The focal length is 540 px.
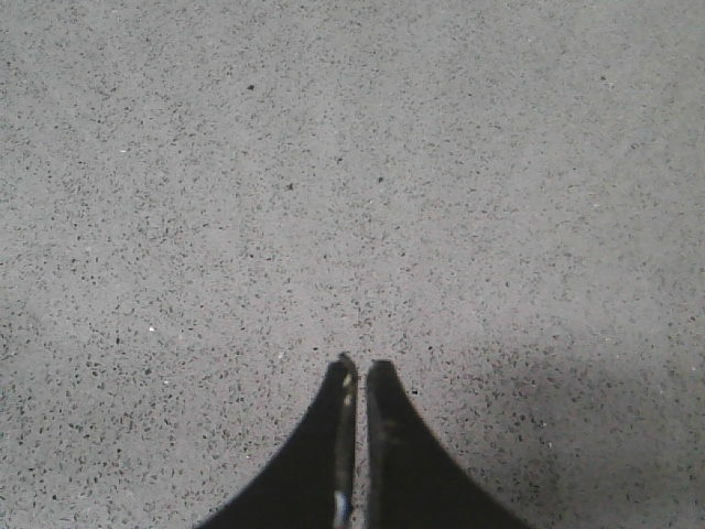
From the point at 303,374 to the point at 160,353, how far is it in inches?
3.30

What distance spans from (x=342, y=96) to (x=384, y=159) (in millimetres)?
64

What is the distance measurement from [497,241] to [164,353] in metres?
0.210

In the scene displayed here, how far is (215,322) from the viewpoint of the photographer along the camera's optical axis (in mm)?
319

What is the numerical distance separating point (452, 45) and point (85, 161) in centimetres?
28.0

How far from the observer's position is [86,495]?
0.279m

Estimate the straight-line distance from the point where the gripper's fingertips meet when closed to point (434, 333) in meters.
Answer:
0.201

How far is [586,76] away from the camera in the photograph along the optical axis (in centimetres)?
39.8

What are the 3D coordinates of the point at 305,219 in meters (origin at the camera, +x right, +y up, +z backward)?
(-0.033, 0.021, -0.349)

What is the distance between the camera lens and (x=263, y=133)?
1.254ft

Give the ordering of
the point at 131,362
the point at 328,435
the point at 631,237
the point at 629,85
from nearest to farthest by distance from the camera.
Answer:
the point at 328,435 < the point at 131,362 < the point at 631,237 < the point at 629,85

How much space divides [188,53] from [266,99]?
0.258 ft

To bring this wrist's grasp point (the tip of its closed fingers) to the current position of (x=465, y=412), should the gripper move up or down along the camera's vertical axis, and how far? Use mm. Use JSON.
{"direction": "down", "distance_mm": 54}

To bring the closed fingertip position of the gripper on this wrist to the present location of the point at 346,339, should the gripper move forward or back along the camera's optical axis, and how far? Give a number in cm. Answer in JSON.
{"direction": "forward", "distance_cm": 19.5}

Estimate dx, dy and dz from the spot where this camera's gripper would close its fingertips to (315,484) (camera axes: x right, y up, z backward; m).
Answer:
(-0.006, 0.001, 0.046)

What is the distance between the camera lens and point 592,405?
0.960 ft

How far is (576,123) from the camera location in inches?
14.91

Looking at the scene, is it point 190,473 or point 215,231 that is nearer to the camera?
point 190,473

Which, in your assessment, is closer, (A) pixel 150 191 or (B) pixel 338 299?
(B) pixel 338 299

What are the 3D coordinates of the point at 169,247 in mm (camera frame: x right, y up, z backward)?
(-119, 3, -343)

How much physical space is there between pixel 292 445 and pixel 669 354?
0.948ft

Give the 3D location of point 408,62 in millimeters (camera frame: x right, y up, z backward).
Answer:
(39, 144, -410)

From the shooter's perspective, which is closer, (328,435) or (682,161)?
(328,435)

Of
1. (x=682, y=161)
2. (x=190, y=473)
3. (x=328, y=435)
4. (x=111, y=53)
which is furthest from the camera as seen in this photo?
(x=111, y=53)

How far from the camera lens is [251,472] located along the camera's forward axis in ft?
0.923

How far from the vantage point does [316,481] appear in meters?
0.072

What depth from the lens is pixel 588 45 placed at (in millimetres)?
412
